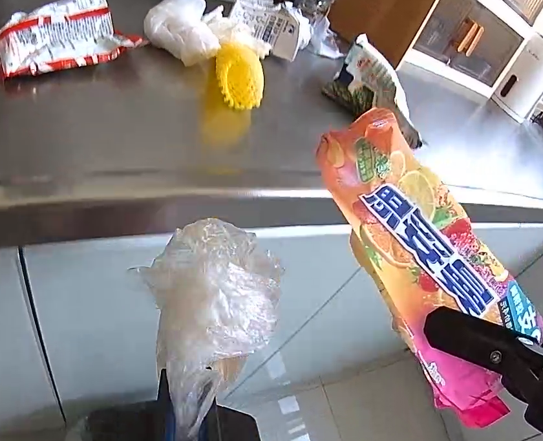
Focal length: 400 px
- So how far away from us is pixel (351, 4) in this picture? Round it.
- 22 inches
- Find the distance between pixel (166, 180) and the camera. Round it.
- 9 inches
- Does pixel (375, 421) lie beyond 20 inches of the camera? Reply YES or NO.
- YES
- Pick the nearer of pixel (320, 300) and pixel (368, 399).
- pixel (320, 300)
